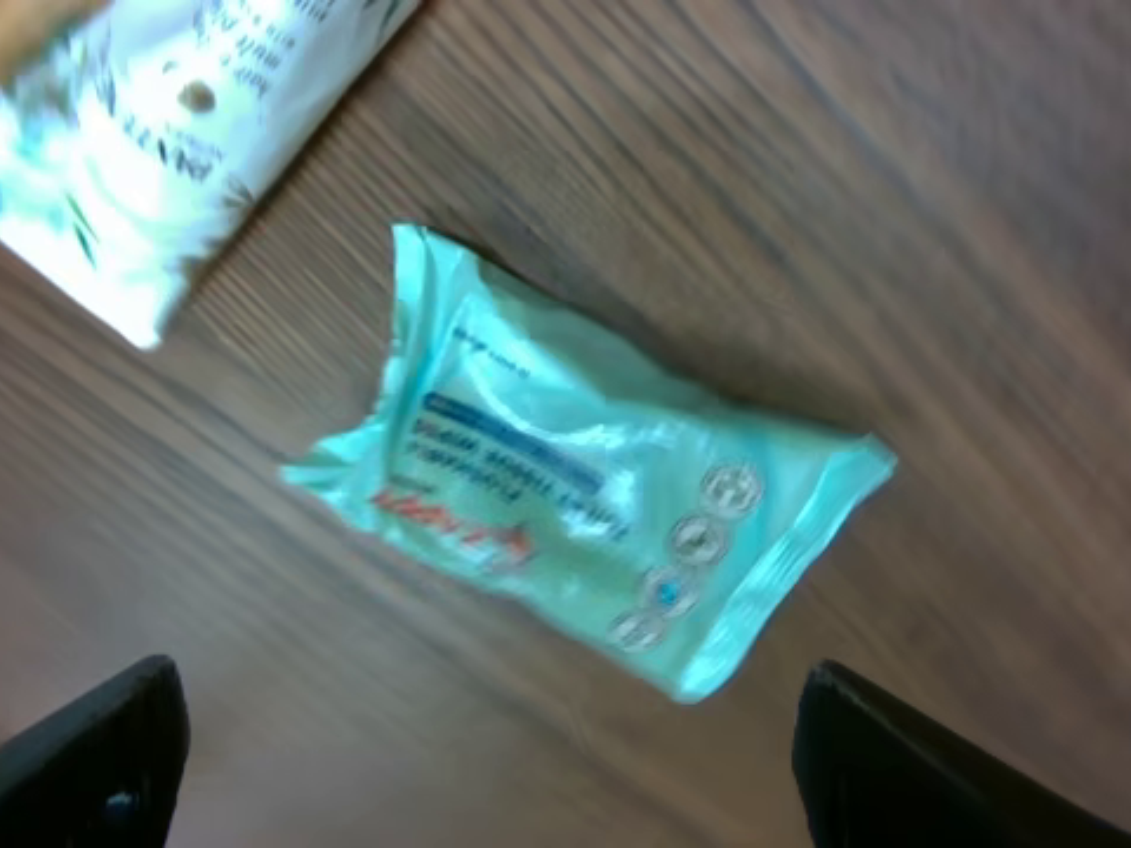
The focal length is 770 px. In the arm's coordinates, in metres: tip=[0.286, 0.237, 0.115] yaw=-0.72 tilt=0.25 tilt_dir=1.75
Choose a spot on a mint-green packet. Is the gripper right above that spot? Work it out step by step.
Mint-green packet: at (625, 502)
Spot straight below the gripper: (565, 459)
Gap right in the image ~ 0.015 m
Gap up in the image ~ -0.011 m
Image right, in the arm's axes = (cos(yaw), sin(yaw)) = (cos(-0.72), sin(-0.72)) = (0.752, -0.659)
Image up, in the arm's axes = (-sin(yaw), cos(yaw)) = (0.659, 0.752)
Move = gap right * image right + gap up * image up = 0.015 * (0.752, -0.659) + (-0.011) * (0.659, 0.752) = (0.004, -0.018) m
Target = tip + move = (0.286, 0.237) + (0.004, -0.018) = (0.290, 0.219) m
Distance to move = sqrt(0.004**2 + (-0.018)**2) = 0.018 m
Lined up (within 0.02 m)? 0.018 < 0.02, so yes
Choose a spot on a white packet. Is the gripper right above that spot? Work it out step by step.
White packet: at (111, 163)
Spot straight below the gripper: (565, 459)
Gap right in the image ~ -0.108 m
Gap up in the image ~ 0.068 m
Image right, in the arm's axes = (cos(yaw), sin(yaw)) = (cos(-0.72), sin(-0.72)) = (0.752, -0.659)
Image up, in the arm's axes = (-sin(yaw), cos(yaw)) = (0.659, 0.752)
Move = gap right * image right + gap up * image up = -0.108 * (0.752, -0.659) + 0.068 * (0.659, 0.752) = (-0.036, 0.122) m
Target = tip + move = (0.286, 0.237) + (-0.036, 0.122) = (0.250, 0.359) m
Distance to move = sqrt((-0.036)**2 + 0.122**2) = 0.127 m
Lined up (within 0.02 m)? 0.127 >= 0.02, so no
